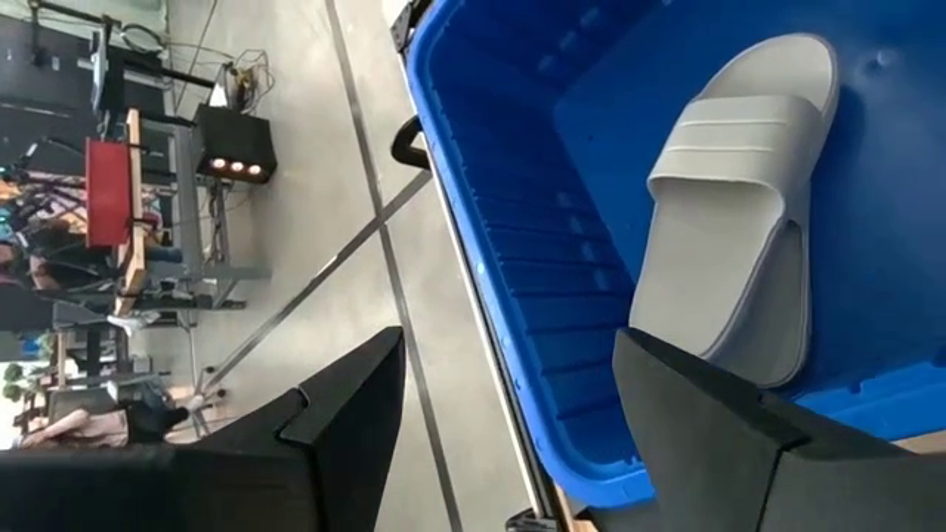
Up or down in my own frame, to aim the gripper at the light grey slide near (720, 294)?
down
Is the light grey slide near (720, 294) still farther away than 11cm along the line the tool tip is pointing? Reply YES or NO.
YES
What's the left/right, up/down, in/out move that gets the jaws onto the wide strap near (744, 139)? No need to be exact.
right by 18cm, up by 3cm, forward by 25cm
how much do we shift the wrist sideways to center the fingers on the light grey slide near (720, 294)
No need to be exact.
right by 17cm
